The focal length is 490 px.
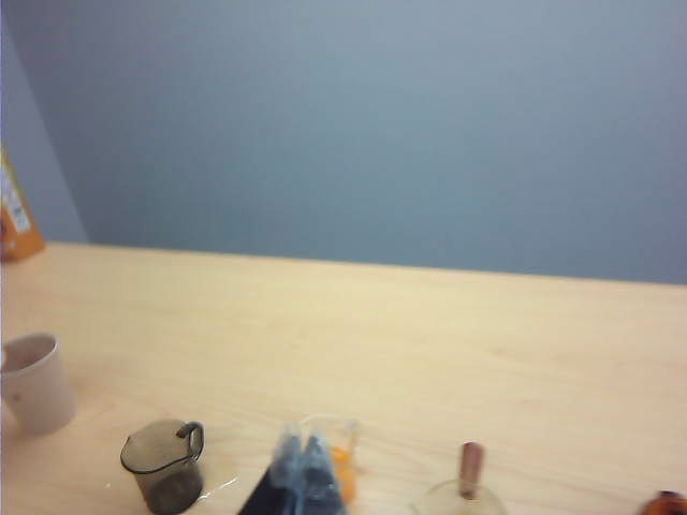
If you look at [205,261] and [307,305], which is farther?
[205,261]

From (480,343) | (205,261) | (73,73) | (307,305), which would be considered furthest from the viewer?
(73,73)

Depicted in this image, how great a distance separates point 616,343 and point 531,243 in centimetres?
59.0

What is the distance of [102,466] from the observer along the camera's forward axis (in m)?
0.494

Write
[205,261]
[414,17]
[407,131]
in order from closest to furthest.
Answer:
1. [205,261]
2. [414,17]
3. [407,131]

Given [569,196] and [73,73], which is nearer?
[569,196]

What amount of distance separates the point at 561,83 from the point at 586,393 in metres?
0.685

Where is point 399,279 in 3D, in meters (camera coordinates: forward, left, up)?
(0.782, -0.081, -0.038)

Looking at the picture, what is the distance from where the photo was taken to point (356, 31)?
3.526ft

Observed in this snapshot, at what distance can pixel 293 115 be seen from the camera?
123.6 cm

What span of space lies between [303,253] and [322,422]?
0.952 meters

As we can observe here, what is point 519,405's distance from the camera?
0.518 m

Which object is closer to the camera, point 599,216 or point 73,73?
point 599,216

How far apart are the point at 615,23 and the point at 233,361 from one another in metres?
0.888

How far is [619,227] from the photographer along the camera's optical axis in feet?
3.494

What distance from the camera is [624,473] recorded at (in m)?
0.433

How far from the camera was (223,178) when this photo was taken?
1.427m

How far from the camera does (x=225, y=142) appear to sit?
136.0 cm

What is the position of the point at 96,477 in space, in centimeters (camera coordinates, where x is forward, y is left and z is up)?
(48.1, 24.9, -21.8)

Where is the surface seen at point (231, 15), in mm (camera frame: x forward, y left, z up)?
(1174, 283, 576)

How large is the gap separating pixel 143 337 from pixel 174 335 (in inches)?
1.76

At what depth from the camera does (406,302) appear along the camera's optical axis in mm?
717

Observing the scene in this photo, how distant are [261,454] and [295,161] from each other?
3.051ft
